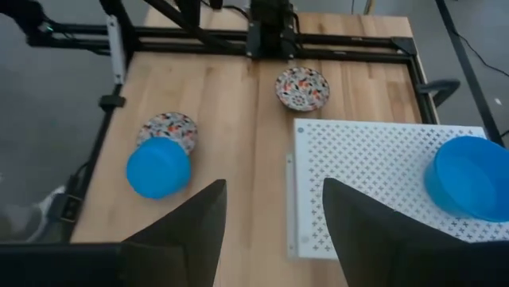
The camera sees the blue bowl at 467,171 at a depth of 38.7 cm.
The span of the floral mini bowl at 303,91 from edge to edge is 11.8 cm.
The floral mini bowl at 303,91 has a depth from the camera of 61.5 cm.
